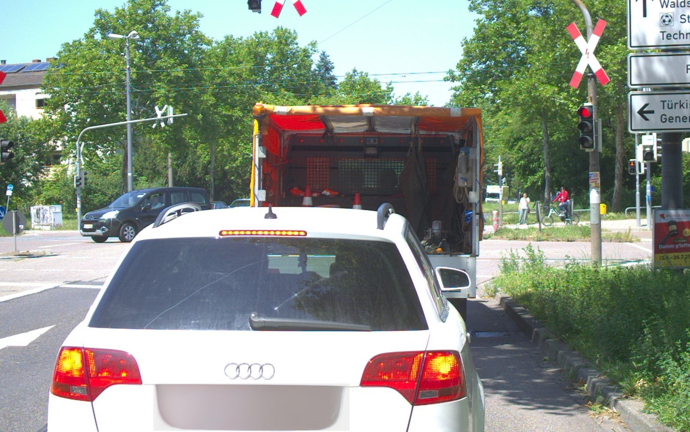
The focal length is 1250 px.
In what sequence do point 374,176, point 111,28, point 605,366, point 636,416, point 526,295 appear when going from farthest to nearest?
point 111,28, point 526,295, point 374,176, point 605,366, point 636,416

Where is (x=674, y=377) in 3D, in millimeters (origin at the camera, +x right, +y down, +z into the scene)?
(2122, 1035, 8056)

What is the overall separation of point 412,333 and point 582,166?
236 ft

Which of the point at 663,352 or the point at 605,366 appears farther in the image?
the point at 605,366

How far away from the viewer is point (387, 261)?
462 centimetres

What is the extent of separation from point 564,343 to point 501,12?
59771 millimetres

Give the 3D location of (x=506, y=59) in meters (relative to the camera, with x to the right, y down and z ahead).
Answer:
(8.91, -8.54, 68.75)

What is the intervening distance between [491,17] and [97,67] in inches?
908

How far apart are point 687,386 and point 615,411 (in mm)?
1109

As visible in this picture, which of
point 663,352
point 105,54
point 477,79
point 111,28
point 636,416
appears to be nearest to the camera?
point 636,416

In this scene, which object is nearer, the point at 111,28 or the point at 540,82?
the point at 540,82

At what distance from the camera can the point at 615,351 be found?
996cm

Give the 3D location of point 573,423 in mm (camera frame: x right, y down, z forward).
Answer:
(1537, 1388, 8407)

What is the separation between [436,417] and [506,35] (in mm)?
64983

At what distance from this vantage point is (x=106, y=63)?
73.4m

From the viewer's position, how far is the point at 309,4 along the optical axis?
25544 millimetres

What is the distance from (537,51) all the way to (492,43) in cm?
249

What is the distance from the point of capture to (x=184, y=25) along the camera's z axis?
2982 inches

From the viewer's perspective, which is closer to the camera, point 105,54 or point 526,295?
point 526,295

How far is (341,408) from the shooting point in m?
4.33

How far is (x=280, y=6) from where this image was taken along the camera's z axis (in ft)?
83.9

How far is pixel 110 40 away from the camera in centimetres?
7763

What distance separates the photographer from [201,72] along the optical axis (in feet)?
253
